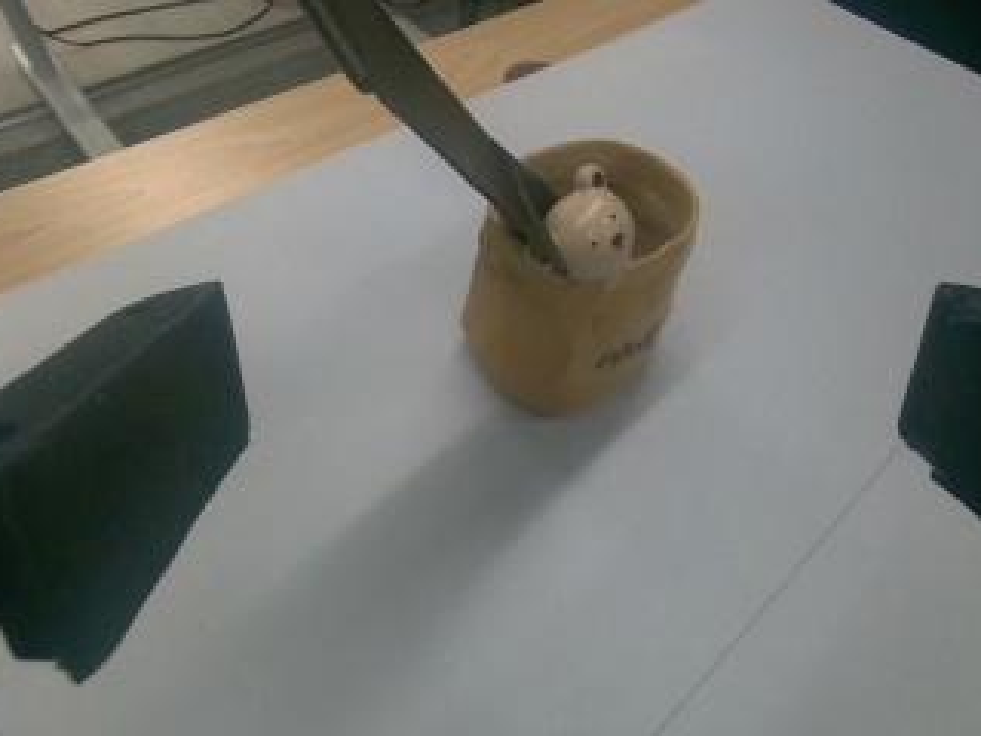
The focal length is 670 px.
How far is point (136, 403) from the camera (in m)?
0.066
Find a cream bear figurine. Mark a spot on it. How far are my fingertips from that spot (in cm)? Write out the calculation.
Where the fingertips would meet: at (559, 339), depth ≈ 10.8 cm
Cream bear figurine: at (593, 231), depth ≈ 19.1 cm
Ahead = object depth - fingertip depth = 19.1 - 10.8 = 8.3 cm
Right of the fingertips ≈ 1.3 cm
Down from the fingertips ≈ -3.5 cm
Total distance = sqrt(ahead^2 + right^2 + down^2) = sqrt(8.3^2 + 1.3^2 + (-3.5)^2) = 9.1 cm
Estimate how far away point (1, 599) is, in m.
0.056
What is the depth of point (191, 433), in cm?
7.5
